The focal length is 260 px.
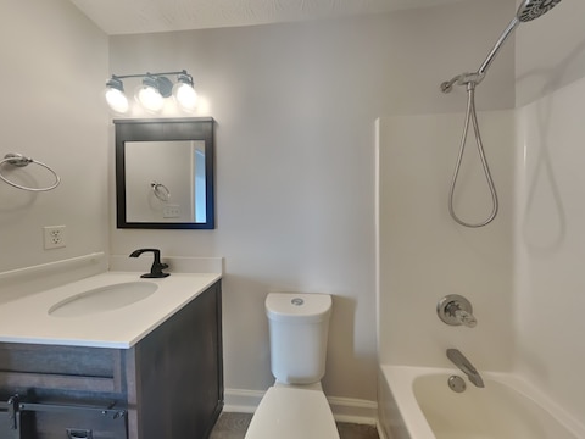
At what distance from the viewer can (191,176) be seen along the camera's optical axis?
152 centimetres

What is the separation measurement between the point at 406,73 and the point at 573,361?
1509 millimetres

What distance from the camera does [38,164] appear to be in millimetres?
1184

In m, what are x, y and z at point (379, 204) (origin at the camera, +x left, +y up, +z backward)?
(-0.47, 0.08, -1.35)

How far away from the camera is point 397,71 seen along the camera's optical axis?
1394mm

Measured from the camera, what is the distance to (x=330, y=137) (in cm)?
145

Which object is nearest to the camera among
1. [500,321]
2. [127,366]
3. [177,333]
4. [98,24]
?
[127,366]

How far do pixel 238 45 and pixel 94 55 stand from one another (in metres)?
0.82

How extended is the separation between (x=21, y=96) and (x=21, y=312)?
90cm

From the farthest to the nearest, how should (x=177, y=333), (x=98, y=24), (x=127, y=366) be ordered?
(x=98, y=24) > (x=177, y=333) > (x=127, y=366)

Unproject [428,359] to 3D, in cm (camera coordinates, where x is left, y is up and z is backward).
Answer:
(-72, -73, -132)

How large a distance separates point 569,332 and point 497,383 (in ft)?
1.37

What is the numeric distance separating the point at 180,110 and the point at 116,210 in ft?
2.36

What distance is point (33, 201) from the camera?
119 cm

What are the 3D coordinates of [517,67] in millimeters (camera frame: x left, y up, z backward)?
(-1178, 793, -1296)

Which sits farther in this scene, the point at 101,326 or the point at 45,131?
the point at 45,131

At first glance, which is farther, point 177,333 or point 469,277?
point 469,277

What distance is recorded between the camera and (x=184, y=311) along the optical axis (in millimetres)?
1137

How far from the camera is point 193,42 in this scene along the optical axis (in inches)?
60.3

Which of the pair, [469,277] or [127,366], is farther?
[469,277]

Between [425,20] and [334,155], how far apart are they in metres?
0.87

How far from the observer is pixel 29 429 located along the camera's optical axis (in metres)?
0.82

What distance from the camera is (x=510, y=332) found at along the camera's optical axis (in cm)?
128
